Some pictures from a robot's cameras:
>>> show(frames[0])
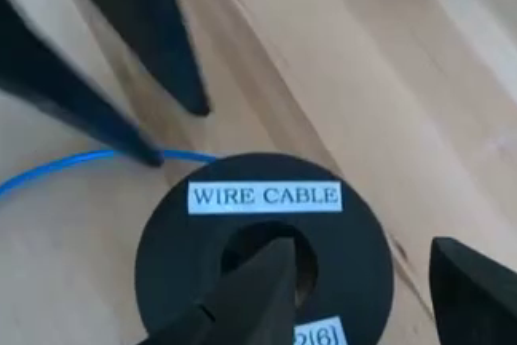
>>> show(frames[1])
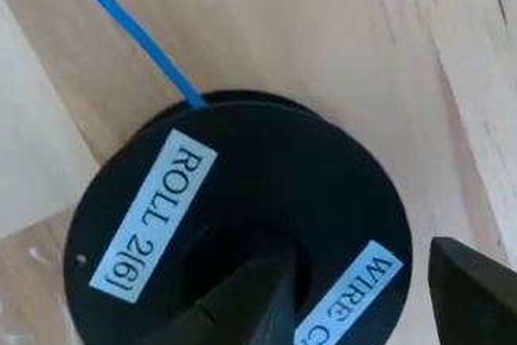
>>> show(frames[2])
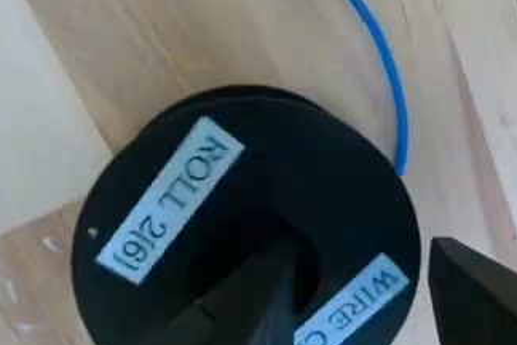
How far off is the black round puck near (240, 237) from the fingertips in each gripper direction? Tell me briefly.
Estimate: 2.5 centimeters left, 1.1 centimeters up and 0.8 centimeters back.
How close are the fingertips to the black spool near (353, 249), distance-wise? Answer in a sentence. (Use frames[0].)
The black spool near (353, 249) is 1.8 centimeters away.
